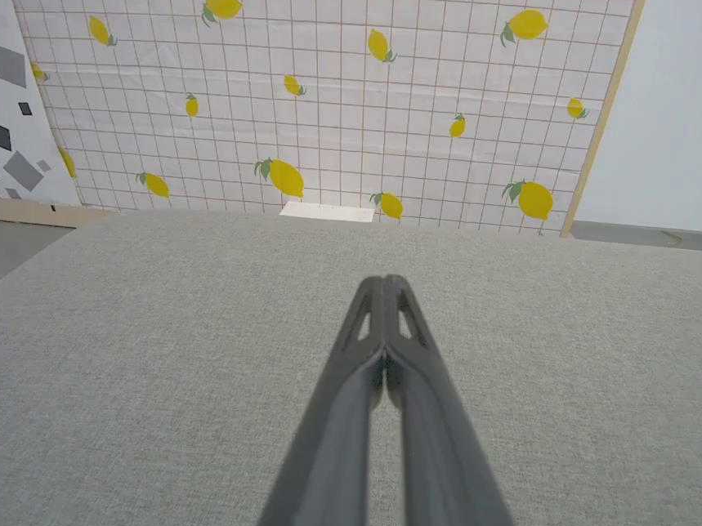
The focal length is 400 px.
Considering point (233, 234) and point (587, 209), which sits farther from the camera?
point (587, 209)

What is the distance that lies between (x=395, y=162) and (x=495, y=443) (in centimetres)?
78.1

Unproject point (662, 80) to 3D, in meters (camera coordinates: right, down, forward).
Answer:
(0.752, -0.443, 0.914)

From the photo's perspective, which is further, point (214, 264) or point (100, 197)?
point (100, 197)

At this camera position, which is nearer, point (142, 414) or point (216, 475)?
point (216, 475)

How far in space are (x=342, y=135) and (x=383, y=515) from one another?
831 millimetres

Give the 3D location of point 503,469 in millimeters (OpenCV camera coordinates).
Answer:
(83, 113, 216)

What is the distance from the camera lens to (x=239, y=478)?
0.705 feet

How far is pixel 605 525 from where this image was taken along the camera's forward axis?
0.627 feet

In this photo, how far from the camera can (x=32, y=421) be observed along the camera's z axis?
24.3 centimetres

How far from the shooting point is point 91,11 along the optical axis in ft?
2.73

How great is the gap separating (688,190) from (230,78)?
122.0cm

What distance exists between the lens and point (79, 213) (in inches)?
44.71

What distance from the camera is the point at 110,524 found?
195 millimetres

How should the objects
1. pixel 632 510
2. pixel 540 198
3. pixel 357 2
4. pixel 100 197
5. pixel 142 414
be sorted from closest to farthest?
pixel 632 510 → pixel 142 414 → pixel 357 2 → pixel 540 198 → pixel 100 197

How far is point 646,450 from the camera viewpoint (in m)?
0.22

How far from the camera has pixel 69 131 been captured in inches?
39.29

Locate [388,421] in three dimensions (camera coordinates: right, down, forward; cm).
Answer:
(2.2, 9.3, 23.6)

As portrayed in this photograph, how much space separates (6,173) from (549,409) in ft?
4.61

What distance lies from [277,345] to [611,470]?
8.74 inches

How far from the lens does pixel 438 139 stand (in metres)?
0.89

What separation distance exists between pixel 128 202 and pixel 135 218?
0.71 meters

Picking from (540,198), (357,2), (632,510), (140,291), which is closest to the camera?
(632,510)
